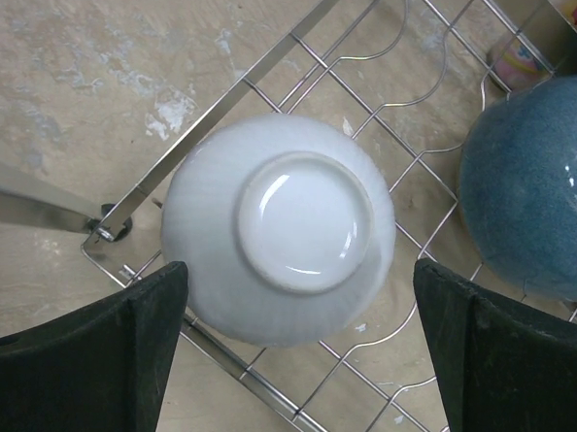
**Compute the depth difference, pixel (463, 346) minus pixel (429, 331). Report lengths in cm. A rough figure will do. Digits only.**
-3

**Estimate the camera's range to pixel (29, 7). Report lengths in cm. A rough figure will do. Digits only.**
24

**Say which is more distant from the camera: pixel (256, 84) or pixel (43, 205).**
pixel (256, 84)

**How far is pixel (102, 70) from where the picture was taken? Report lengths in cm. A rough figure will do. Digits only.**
25

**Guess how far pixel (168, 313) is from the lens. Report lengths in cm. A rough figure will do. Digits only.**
13

